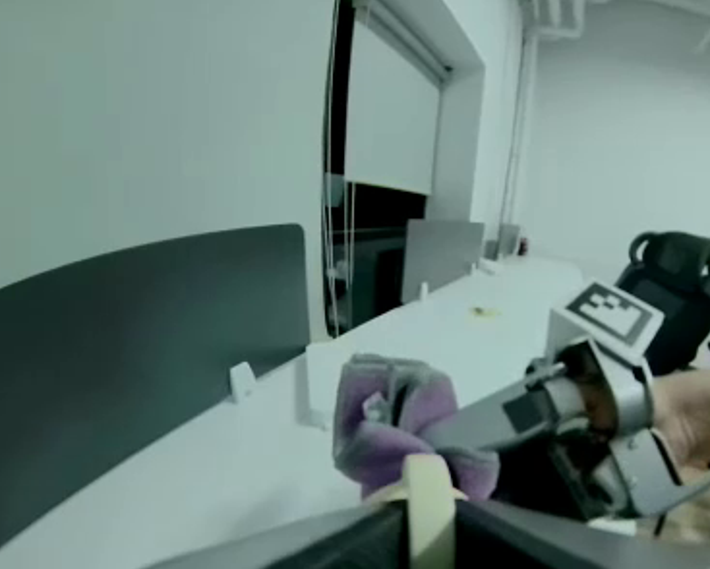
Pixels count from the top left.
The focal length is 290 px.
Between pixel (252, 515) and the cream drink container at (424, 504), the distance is 267 mm.
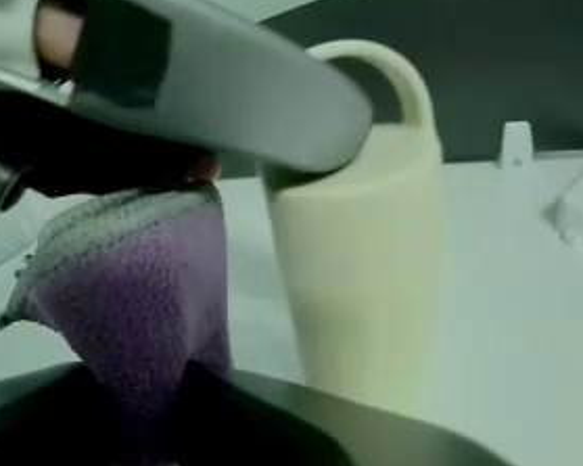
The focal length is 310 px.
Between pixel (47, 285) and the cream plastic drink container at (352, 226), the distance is 89 mm.
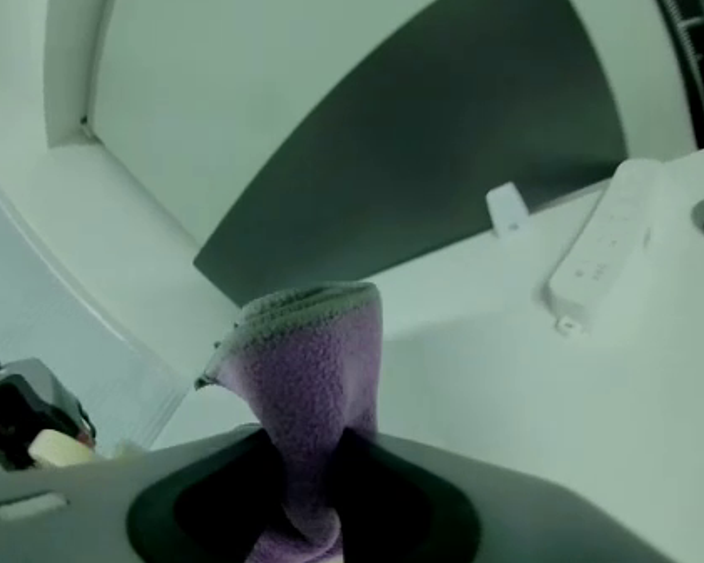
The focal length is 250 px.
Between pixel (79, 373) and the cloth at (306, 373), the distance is 948 mm.
